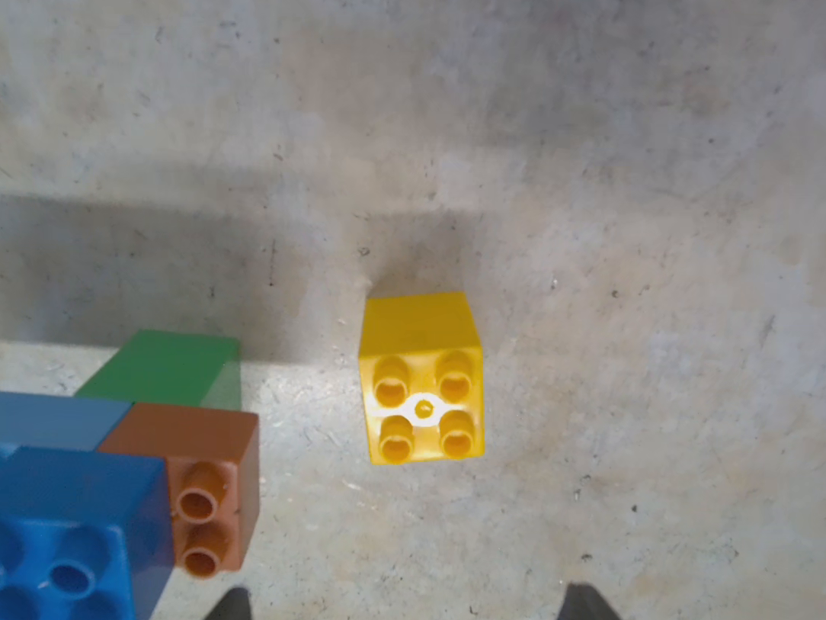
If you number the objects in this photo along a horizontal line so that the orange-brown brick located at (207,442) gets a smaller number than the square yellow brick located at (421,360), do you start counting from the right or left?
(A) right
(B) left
(B)

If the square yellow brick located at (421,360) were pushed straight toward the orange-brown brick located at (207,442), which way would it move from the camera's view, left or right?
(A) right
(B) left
(B)

